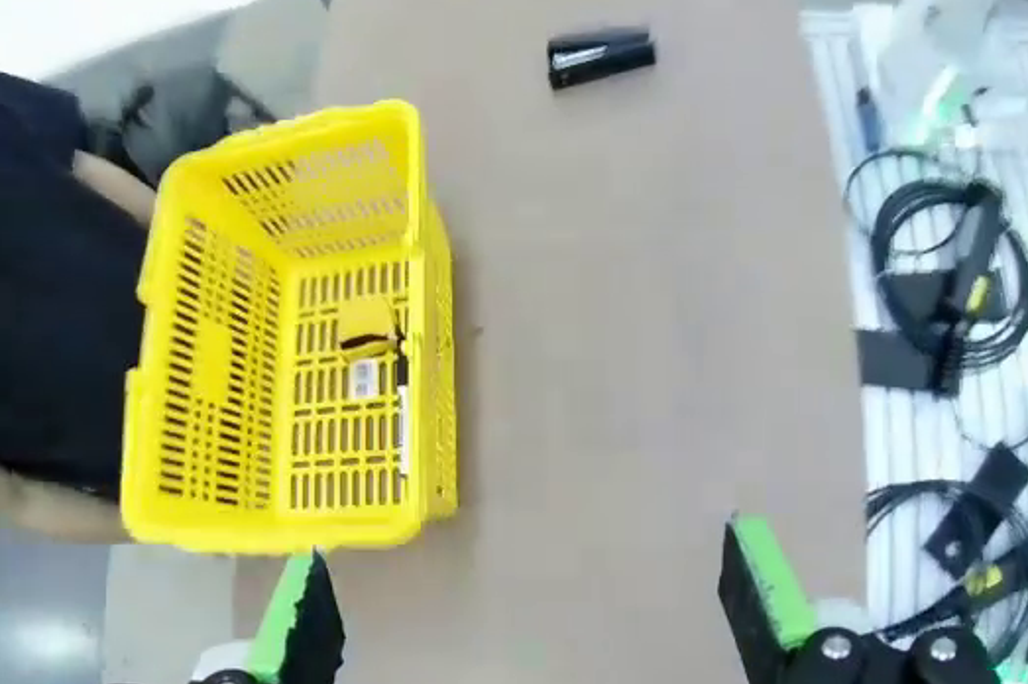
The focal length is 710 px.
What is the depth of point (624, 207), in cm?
68.5
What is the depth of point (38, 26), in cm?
117.8
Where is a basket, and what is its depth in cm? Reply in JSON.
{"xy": [297, 335], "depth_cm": 73.3}
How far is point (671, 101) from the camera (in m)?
0.71
